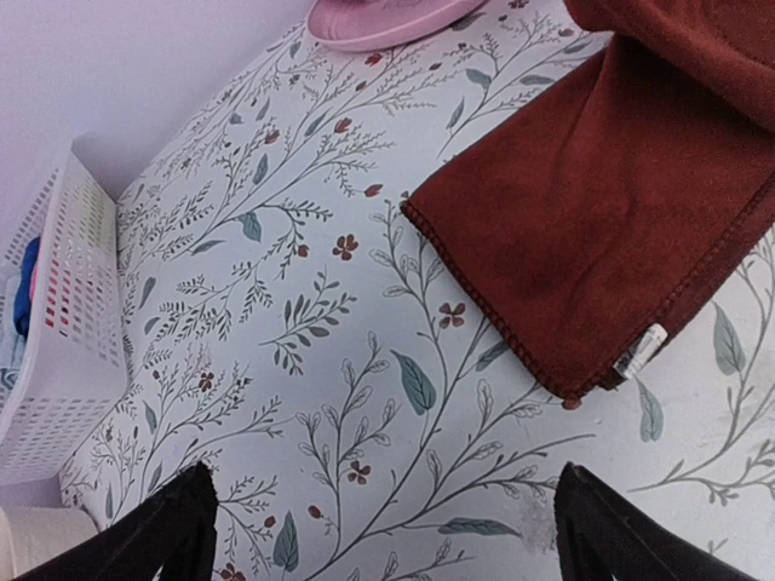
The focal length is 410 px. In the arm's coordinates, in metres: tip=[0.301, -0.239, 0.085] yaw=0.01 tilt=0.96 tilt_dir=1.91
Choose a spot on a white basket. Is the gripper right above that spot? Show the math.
White basket: pixel (70, 381)
Going straight down, the gripper lands at: (465, 481)
Error right in the picture ≈ -0.254 m
Error up in the picture ≈ 0.044 m
Picture right, in the arm's axes = (cos(yaw), sin(yaw)) = (cos(0.01), sin(0.01)) = (1.000, 0.010)
Picture up, in the arm's axes = (-sin(yaw), cos(yaw)) = (-0.010, 1.000)
Move = error right · picture right + error up · picture up = -0.254 · (1.000, 0.010) + 0.044 · (-0.010, 1.000) = (-0.254, 0.041) m
Target = tip + move = (0.301, -0.239) + (-0.254, 0.041) = (0.047, -0.198) m
Distance to move = √((-0.254)² + 0.041²) = 0.257 m
Lined up (within 0.02 m)? 0.257 ≥ 0.02, so no
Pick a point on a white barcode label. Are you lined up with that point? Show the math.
White barcode label: pixel (644, 347)
Going straight down, the gripper lands at: (465, 481)
Error right in the picture ≈ 0.078 m
Error up in the picture ≈ 0.042 m
Picture right, in the arm's axes = (cos(yaw), sin(yaw)) = (cos(0.01), sin(0.01)) = (1.000, 0.010)
Picture up, in the arm's axes = (-sin(yaw), cos(yaw)) = (-0.010, 1.000)
Move = error right · picture right + error up · picture up = 0.078 · (1.000, 0.010) + 0.042 · (-0.010, 1.000) = (0.078, 0.043) m
Target = tip + move = (0.301, -0.239) + (0.078, 0.043) = (0.379, -0.196) m
Distance to move = √(0.078² + 0.043²) = 0.089 m
Lined up (within 0.02 m)? 0.089 ≥ 0.02, so no
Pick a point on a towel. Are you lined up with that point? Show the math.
Towel: pixel (601, 214)
Going straight down, the gripper lands at: (465, 481)
Error right in the picture ≈ 0.075 m
Error up in the picture ≈ 0.106 m
Picture right, in the arm's axes = (cos(yaw), sin(yaw)) = (cos(0.01), sin(0.01)) = (1.000, 0.010)
Picture up, in the arm's axes = (-sin(yaw), cos(yaw)) = (-0.010, 1.000)
Move = error right · picture right + error up · picture up = 0.075 · (1.000, 0.010) + 0.106 · (-0.010, 1.000) = (0.074, 0.107) m
Target = tip + move = (0.301, -0.239) + (0.074, 0.107) = (0.375, -0.132) m
Distance to move = √(0.074² + 0.107²) = 0.130 m
Lined up (within 0.02 m)? 0.130 ≥ 0.02, so no
